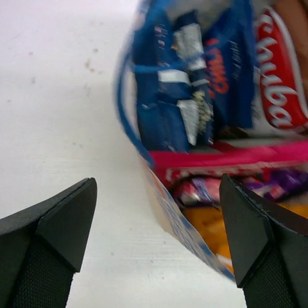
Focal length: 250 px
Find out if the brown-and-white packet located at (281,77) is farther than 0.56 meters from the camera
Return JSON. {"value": false}
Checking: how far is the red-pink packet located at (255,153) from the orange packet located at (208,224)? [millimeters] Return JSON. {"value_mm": 79}
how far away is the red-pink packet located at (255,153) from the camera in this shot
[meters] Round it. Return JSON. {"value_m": 0.22}
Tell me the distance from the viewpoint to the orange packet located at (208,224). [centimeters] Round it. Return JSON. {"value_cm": 23}
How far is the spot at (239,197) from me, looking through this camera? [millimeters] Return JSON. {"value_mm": 114}
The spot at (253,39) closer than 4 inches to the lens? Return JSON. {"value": false}
